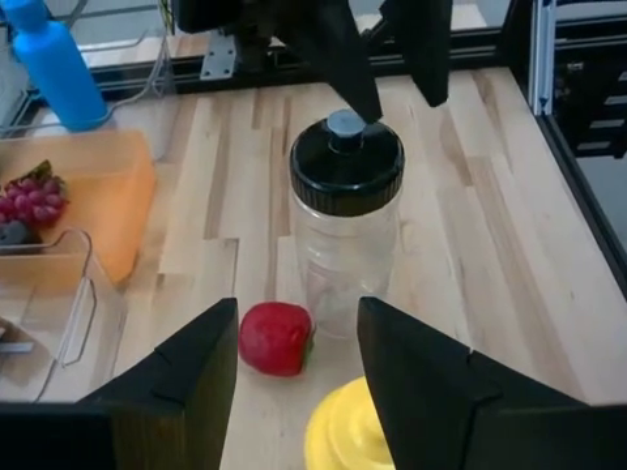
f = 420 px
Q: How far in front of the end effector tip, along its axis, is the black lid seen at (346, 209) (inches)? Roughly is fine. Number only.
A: 5
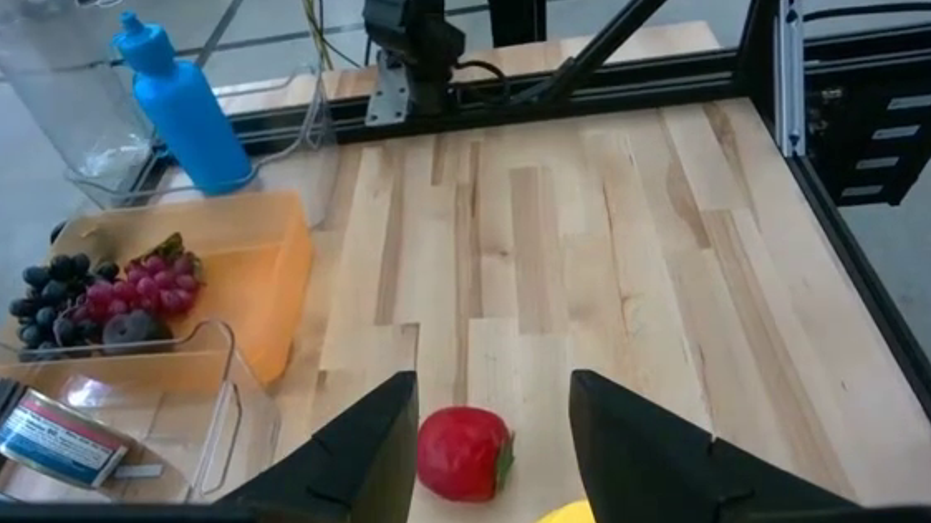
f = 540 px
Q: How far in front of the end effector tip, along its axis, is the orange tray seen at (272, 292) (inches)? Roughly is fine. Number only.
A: 13
